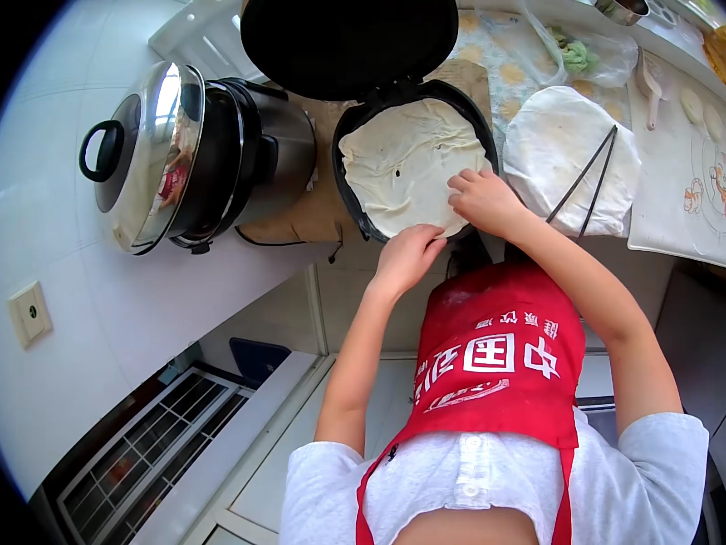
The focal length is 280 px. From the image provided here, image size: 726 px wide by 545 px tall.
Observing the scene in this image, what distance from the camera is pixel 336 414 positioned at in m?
0.353

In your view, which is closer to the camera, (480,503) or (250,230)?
(480,503)

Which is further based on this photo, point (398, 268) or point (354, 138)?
point (354, 138)

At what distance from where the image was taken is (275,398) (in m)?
1.278

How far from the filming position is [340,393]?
36.1cm

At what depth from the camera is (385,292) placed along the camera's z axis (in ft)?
1.250

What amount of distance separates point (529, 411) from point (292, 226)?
0.590 metres

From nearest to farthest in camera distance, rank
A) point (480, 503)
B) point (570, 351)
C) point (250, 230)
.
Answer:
point (480, 503) → point (570, 351) → point (250, 230)

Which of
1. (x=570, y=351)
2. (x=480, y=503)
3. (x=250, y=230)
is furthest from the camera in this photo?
(x=250, y=230)

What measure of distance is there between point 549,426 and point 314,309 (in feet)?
4.958

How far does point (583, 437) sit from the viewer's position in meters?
0.147

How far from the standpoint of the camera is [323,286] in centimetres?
156.2

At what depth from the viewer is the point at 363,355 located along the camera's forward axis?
0.374 metres

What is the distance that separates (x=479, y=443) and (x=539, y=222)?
0.888 ft

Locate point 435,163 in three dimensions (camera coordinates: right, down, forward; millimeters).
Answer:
(121, -191, 448)

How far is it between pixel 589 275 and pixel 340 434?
1.260 ft

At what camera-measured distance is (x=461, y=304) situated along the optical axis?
60.0cm

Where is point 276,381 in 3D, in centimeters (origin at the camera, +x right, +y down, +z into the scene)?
(-49.4, 59.1, 141.7)

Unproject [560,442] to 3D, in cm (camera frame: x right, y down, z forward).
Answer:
(15.2, 13.4, 14.7)

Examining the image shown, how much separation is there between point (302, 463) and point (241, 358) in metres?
2.051

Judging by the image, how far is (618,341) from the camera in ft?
0.695

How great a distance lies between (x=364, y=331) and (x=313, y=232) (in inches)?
13.15
